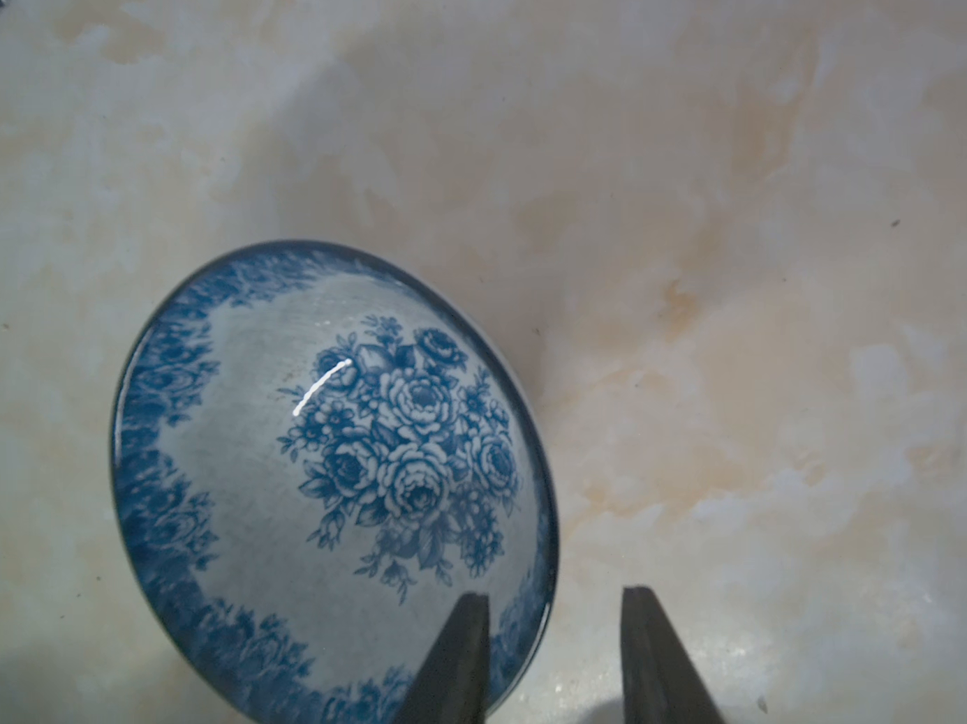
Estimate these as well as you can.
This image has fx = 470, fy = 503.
[request] Tell me if the blue-white floral bowl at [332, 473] is further right than the fingers.
[reply] no
[request] So how far away from us is the blue-white floral bowl in this picture?
[reply] 5.8 in
